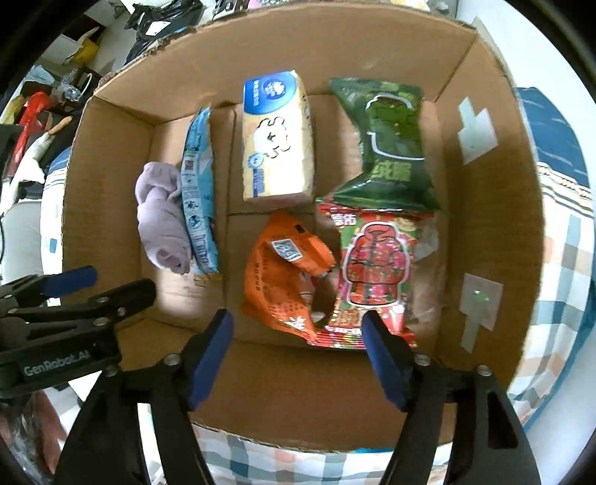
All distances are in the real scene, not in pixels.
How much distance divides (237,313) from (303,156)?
5.79 inches

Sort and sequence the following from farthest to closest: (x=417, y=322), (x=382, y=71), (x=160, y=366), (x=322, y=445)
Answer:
1. (x=417, y=322)
2. (x=382, y=71)
3. (x=322, y=445)
4. (x=160, y=366)

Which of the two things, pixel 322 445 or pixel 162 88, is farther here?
pixel 162 88

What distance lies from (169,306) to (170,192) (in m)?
0.12

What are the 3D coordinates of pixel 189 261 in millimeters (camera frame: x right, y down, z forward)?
(-92, 7, 180)

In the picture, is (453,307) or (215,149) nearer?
(453,307)

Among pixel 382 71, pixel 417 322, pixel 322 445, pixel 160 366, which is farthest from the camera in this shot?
pixel 417 322

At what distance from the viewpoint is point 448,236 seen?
0.17 metres

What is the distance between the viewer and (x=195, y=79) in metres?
0.14

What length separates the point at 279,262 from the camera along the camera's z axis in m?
0.15

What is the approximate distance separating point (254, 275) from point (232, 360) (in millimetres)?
80

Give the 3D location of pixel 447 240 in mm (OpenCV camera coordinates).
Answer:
(128, -11, 165)

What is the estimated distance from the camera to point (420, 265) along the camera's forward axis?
0.17 m

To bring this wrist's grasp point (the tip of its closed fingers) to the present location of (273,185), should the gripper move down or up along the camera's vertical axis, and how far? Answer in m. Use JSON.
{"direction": "up", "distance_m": 0.075}

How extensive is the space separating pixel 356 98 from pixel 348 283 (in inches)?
5.24

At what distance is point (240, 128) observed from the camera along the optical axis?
0.19m

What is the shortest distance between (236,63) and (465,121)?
18.4 centimetres

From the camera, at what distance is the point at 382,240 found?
144 mm

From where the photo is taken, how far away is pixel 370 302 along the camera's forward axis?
148 millimetres

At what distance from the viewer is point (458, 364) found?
12.6 cm

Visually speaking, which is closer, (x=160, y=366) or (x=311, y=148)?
(x=160, y=366)

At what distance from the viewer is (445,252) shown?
166 mm

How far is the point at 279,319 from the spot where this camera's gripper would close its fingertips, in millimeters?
26

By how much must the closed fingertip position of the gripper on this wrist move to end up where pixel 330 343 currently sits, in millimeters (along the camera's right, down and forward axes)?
(24, 29, 28)

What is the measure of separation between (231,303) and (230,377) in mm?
73

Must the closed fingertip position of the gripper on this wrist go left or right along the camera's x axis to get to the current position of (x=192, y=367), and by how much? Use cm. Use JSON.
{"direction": "left", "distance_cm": 3.8}

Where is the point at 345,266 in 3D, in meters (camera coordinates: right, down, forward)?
(0.031, 0.009, 0.145)
